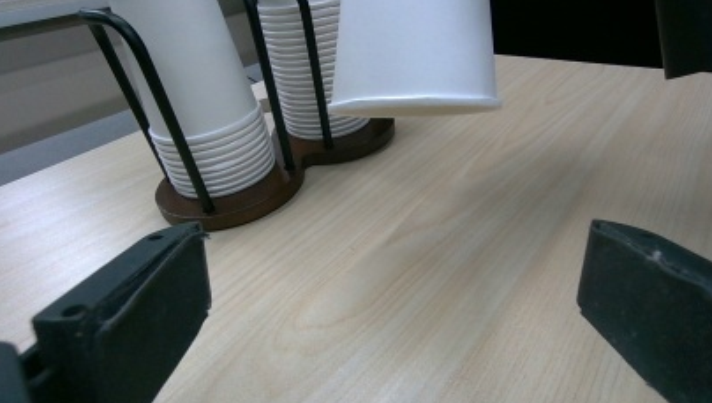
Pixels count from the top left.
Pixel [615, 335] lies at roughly 0.076 metres from the camera.
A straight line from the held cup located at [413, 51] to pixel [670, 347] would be 0.117 metres long.
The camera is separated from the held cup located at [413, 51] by 0.142 metres.
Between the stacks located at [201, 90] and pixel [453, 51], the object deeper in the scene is the stacks located at [201, 90].
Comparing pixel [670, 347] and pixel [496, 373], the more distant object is pixel [496, 373].
